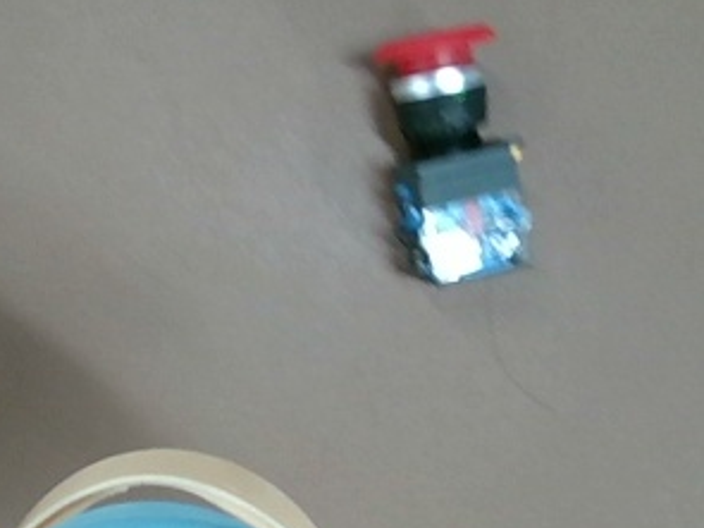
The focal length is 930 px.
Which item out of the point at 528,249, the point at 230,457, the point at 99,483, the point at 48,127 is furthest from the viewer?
the point at 528,249

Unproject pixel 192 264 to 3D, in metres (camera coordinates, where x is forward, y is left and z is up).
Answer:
(0.307, 0.054, 0.000)

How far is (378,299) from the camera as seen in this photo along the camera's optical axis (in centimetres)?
32.4

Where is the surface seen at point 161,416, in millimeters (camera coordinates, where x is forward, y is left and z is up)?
(308, 65, -52)

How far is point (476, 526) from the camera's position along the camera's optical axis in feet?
1.113

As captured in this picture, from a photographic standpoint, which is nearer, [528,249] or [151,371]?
[151,371]

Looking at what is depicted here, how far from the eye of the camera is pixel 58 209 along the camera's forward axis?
0.295m

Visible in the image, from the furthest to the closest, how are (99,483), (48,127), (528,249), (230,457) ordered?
(528,249) > (230,457) > (48,127) > (99,483)

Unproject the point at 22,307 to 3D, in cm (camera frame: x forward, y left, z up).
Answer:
(29.4, 10.9, -1.4)

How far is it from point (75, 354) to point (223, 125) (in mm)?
91

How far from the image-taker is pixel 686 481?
358 mm

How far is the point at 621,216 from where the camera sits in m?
0.344

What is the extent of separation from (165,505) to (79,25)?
208mm

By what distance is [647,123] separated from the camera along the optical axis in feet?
1.127

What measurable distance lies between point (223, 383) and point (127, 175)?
0.077 metres

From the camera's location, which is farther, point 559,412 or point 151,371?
point 559,412

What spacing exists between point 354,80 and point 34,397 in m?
0.151

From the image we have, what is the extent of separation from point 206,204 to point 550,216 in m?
0.121

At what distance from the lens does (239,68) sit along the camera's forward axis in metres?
0.307

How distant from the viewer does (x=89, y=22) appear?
0.962 feet

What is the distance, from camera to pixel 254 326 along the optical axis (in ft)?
1.029

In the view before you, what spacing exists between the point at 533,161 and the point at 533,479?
4.48 inches
